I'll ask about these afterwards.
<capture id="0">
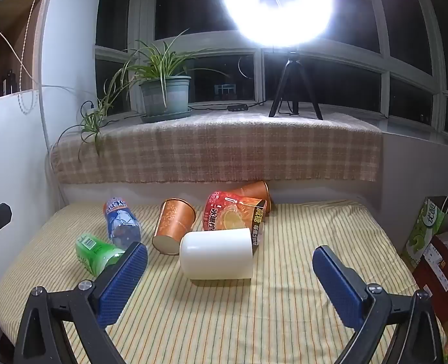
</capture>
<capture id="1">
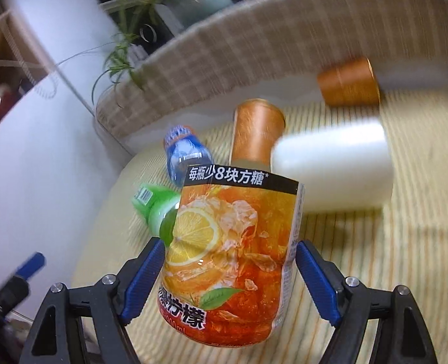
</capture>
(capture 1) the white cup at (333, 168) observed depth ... 5 inches
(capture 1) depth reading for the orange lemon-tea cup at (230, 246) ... 3 inches
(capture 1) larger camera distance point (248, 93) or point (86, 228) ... point (86, 228)
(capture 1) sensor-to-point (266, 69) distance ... 11 inches
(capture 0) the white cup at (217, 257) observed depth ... 10 inches
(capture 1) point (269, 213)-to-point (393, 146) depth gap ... 3 inches
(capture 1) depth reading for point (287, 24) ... 8 inches
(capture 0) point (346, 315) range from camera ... 2 inches
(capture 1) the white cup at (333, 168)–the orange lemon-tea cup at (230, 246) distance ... 4 inches
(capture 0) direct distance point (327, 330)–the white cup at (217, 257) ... 7 inches
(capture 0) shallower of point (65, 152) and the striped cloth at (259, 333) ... the striped cloth at (259, 333)
